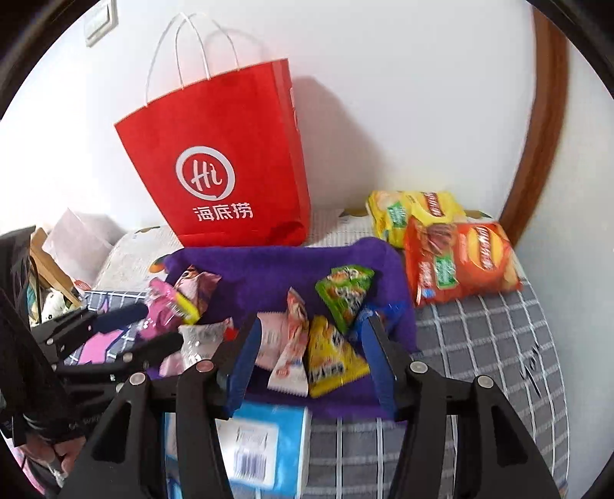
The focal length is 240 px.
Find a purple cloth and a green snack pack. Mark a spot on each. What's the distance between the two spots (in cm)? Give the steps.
Purple cloth: at (256, 276), depth ≈ 33.5 cm
Green snack pack: at (342, 290), depth ≈ 26.1 cm
Difference in the image plane ≈ 11.4 cm
Depth difference = 33.5 - 26.1 = 7.4 cm
Straight-line distance = sqrt(difference in the image plane^2 + depth difference^2) = sqrt(11.4^2 + 7.4^2) = 13.6 cm
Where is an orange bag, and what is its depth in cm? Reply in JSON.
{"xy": [451, 260], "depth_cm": 26.4}
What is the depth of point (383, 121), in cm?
31.8
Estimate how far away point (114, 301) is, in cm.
33.1
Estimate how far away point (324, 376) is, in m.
0.220
